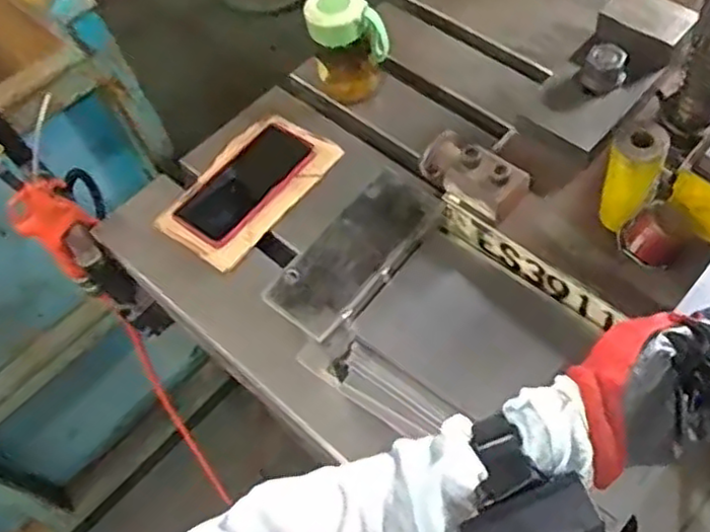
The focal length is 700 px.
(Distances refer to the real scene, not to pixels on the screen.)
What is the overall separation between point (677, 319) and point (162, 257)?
0.594 meters

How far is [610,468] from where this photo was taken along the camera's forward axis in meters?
0.383

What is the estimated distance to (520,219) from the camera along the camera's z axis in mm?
596

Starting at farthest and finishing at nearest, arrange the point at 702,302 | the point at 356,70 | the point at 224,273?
the point at 356,70, the point at 224,273, the point at 702,302

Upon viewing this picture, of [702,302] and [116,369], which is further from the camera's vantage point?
[116,369]

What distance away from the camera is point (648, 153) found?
495 mm

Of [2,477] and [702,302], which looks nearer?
[702,302]

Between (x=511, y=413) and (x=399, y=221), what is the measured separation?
259 mm

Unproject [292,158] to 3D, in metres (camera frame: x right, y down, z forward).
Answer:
(-0.067, -0.126, 0.845)

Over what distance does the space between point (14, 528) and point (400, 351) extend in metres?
1.235

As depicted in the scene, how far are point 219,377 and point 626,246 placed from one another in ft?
4.348

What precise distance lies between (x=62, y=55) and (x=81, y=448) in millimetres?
888

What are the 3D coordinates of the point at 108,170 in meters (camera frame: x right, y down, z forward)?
(-0.388, -0.153, 1.201)

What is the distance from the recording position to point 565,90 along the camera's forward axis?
0.633 meters

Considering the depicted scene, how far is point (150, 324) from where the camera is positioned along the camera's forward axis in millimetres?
923

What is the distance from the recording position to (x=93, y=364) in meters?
1.463

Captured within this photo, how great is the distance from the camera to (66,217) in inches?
33.16

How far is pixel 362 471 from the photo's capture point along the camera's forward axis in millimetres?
387

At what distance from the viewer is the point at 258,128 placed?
87.8cm

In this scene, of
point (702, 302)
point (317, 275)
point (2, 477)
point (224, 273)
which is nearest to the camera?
point (702, 302)

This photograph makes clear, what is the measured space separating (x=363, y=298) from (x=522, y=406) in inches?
8.86

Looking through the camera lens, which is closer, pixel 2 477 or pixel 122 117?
pixel 122 117

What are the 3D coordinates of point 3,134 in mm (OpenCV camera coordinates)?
(-394, -151, 868)
